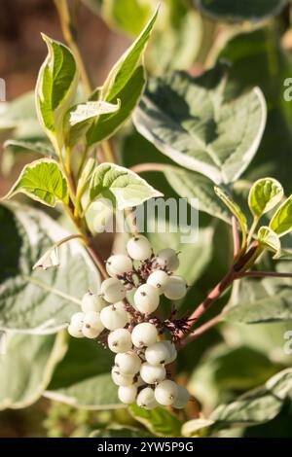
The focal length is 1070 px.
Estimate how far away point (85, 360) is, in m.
0.388
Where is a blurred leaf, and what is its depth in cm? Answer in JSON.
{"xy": [202, 123], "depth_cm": 35.0}
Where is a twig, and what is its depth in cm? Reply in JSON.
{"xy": [200, 331], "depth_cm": 31.0}
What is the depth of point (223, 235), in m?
0.440
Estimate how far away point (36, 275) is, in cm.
35.1
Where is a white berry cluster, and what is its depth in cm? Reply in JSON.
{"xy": [136, 323], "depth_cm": 28.5}
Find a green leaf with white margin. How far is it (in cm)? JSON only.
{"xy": [123, 87], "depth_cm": 30.7}
